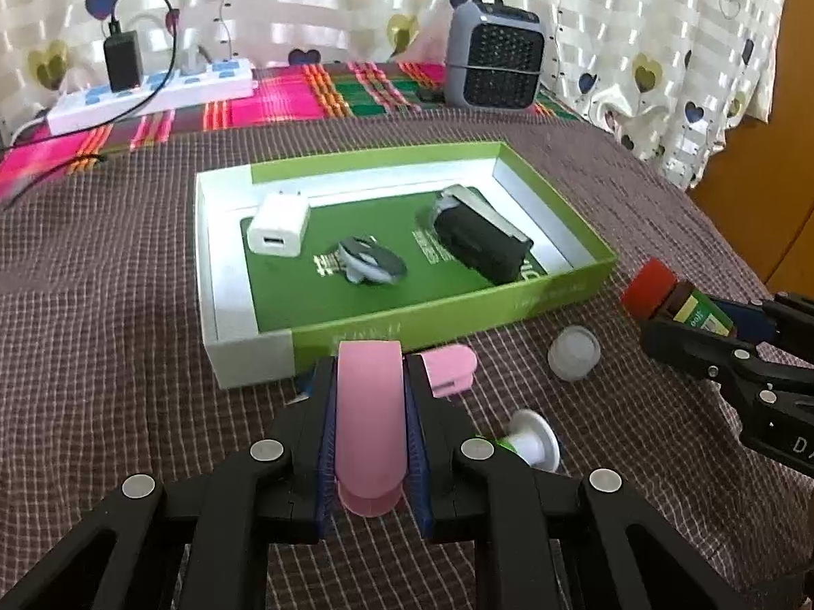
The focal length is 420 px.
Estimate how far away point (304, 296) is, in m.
0.235
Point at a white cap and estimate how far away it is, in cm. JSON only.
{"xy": [576, 349], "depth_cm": 20.2}
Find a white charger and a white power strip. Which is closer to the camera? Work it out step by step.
White charger: at (277, 229), depth ~ 24.5 cm
White power strip: at (228, 79), depth ~ 42.6 cm
Compare the depths: 24.5 < 42.6
Closer: white charger
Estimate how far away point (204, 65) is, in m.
0.439
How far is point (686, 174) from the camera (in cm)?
76.9
